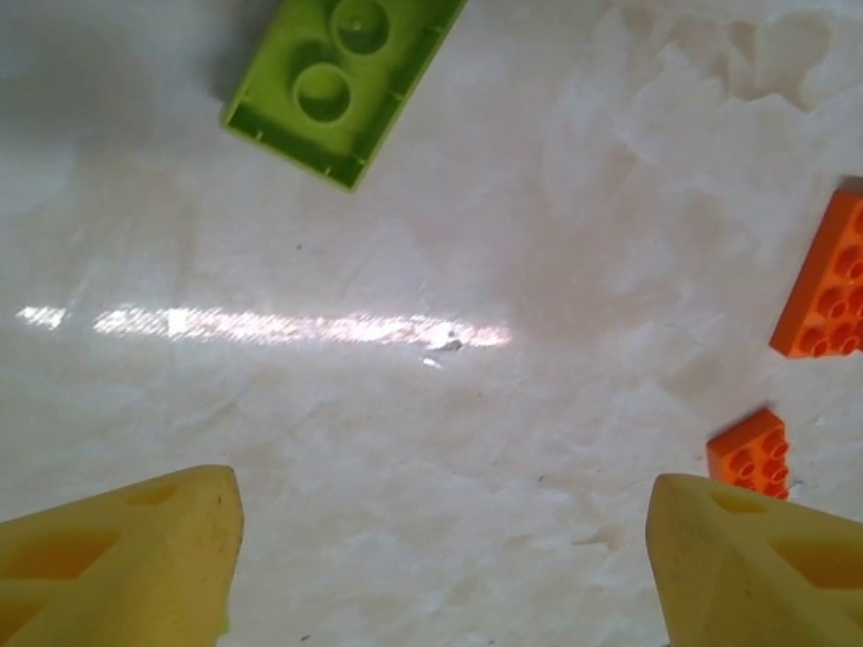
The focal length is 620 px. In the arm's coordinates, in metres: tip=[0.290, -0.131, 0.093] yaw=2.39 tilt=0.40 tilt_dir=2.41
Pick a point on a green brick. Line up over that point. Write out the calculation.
Green brick: at (362, 29)
Spot straight below the gripper: (325, 283)
Error right in the picture ≈ 0.011 m
Error up in the picture ≈ 0.062 m
Picture right, in the arm's axes = (cos(yaw), sin(yaw)) = (cos(2.39), sin(2.39)) = (-0.731, 0.683)
Picture up, in the arm's axes = (-sin(yaw), cos(yaw)) = (-0.683, -0.731)
Move = error right * picture right + error up * picture up = 0.011 * (-0.731, 0.683) + 0.062 * (-0.683, -0.731) = (-0.050, -0.038) m
Target = tip + move = (0.290, -0.131) + (-0.050, -0.038) = (0.240, -0.169) m
Distance to move = sqrt((-0.050)^2 + (-0.038)^2) = 0.063 m
Lined up already (within 0.02 m)? 0.063 >= 0.02, so no
